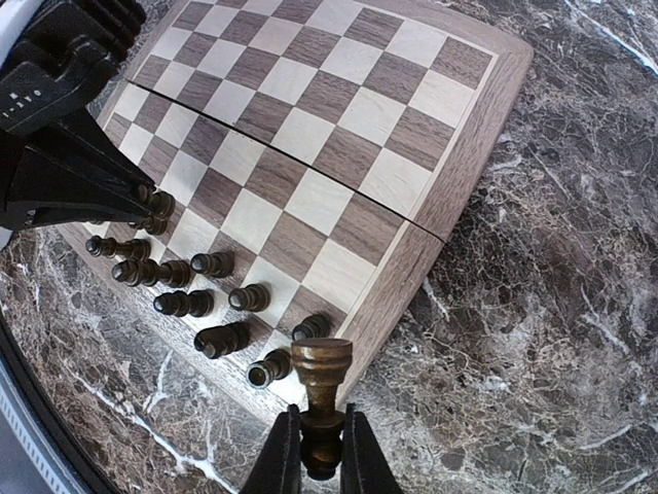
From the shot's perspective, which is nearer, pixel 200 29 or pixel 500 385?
pixel 500 385

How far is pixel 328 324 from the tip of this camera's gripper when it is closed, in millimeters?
93

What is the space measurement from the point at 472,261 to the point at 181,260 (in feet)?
0.583

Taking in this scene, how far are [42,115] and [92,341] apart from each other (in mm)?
261

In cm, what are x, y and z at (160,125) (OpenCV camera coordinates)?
(-11.6, -9.0, 23.0)

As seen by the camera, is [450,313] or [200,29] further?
[200,29]

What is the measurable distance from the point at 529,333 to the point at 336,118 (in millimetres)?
171

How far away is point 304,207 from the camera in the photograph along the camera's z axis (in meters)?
0.195

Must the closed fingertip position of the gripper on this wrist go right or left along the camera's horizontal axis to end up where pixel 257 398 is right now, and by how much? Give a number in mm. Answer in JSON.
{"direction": "left", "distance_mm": 37}

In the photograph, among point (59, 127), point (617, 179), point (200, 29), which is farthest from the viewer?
point (200, 29)

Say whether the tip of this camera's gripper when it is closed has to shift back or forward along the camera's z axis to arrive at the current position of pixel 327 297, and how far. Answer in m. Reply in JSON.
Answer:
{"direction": "forward", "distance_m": 0.094}

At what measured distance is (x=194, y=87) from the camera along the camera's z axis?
0.739ft

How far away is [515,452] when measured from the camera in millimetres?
173

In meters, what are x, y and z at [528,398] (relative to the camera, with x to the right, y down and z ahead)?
(0.128, 0.092, 0.176)

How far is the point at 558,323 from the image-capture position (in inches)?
6.92

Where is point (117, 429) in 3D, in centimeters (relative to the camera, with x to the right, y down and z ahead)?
(-17.8, 16.0, 24.8)

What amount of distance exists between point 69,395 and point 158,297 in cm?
22.6

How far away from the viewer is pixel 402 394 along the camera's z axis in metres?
0.196

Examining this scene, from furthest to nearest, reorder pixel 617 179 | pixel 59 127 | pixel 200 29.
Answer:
pixel 200 29
pixel 617 179
pixel 59 127

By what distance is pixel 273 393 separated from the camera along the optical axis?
0.190 metres

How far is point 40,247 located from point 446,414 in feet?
1.315

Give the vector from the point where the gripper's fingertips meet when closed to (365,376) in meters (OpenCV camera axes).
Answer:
(0.027, 0.026, 0.109)

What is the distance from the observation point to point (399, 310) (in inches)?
6.97

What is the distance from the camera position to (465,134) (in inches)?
6.95

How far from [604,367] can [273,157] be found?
0.247 metres

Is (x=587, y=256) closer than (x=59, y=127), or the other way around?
(x=59, y=127)

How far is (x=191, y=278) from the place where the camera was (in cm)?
21.1
